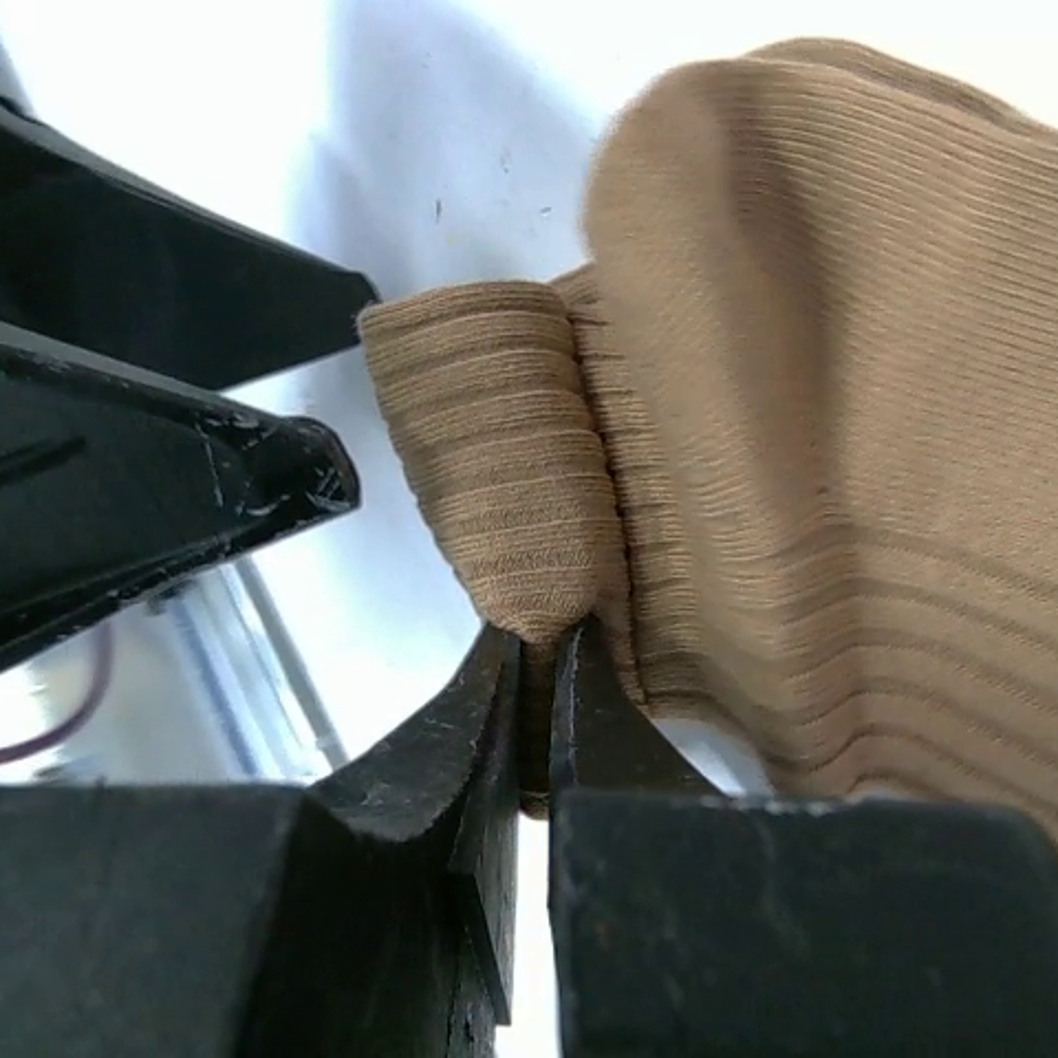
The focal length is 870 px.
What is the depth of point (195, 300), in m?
0.181
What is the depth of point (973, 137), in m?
0.085
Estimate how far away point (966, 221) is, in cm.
8.7
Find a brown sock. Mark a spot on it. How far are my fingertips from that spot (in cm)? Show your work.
Where the fingertips would meet: at (549, 632), depth ≈ 14.9 cm
Brown sock: at (882, 430), depth ≈ 10.1 cm
Forward = object depth - fingertip depth = 10.1 - 14.9 = -4.8 cm
Right of the fingertips ≈ 4.1 cm
Down from the fingertips ≈ -2.9 cm
Straight-line distance = sqrt(forward^2 + right^2 + down^2) = sqrt((-4.8)^2 + 4.1^2 + (-2.9)^2) = 6.9 cm
